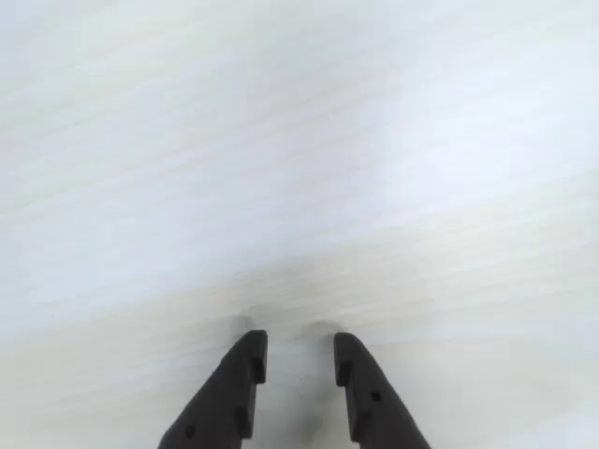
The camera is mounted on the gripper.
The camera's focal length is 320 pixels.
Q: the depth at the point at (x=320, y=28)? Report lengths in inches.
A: Looks like 5.1 in.
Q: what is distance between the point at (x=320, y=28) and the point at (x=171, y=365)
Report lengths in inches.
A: About 5.9 in apart.
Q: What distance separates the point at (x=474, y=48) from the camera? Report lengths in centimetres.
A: Looks like 12.0 cm.
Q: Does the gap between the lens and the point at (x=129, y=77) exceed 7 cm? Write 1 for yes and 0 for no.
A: 1
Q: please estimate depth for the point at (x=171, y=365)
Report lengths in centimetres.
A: 13.9 cm or so.
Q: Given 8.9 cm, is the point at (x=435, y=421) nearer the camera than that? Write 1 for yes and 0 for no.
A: 0
